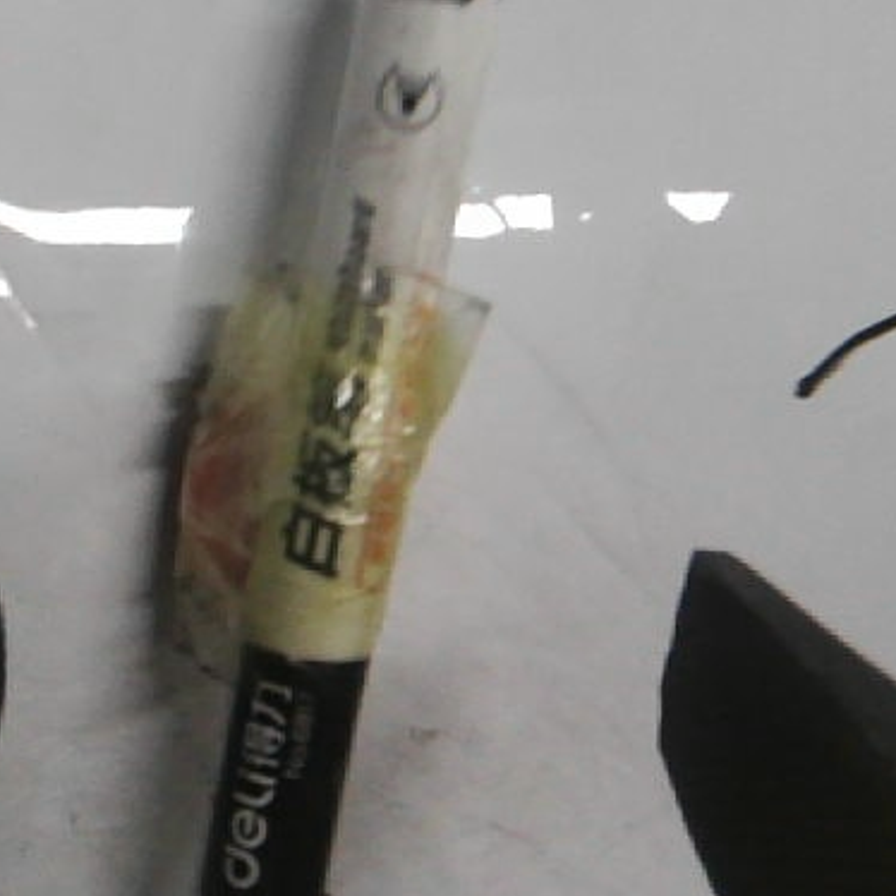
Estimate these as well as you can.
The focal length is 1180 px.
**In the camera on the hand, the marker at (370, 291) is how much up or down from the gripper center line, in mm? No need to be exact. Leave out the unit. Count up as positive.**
30

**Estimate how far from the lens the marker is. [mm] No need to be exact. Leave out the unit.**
120

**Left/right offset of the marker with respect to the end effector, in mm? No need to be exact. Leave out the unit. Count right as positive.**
3

